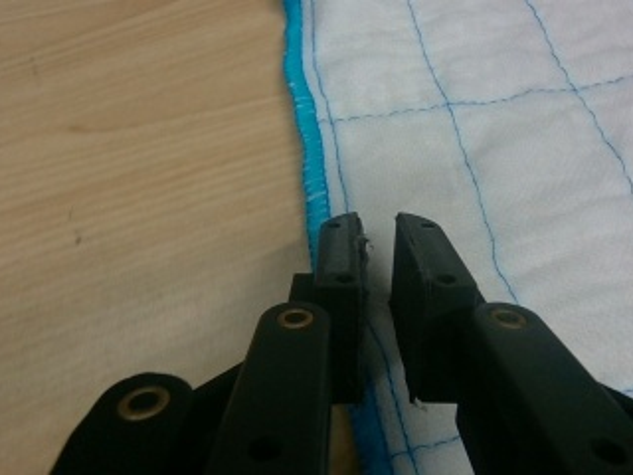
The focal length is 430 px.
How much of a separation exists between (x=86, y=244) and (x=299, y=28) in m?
0.104

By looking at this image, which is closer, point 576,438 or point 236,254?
point 576,438

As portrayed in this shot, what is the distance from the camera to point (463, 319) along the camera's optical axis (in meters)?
0.073

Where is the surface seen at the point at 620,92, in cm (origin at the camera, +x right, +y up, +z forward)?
(10.5, 5.0, 14.3)

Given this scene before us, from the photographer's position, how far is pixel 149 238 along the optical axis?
121 millimetres

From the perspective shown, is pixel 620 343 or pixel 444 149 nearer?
pixel 620 343

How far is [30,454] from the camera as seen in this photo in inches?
3.87

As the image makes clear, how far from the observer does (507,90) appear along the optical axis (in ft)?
0.472

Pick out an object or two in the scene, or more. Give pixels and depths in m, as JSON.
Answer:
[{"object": "cloth", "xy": [558, 149], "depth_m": 0.133}]

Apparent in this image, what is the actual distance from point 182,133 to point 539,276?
0.374 ft

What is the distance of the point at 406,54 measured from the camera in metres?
0.152

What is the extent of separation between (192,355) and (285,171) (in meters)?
0.058

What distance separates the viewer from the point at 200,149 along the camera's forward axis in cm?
13.5

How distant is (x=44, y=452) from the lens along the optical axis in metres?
0.098

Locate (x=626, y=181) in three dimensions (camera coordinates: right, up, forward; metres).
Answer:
(0.095, 0.017, 0.127)

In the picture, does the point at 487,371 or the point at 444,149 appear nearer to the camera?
the point at 487,371

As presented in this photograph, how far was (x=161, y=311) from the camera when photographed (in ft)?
0.367
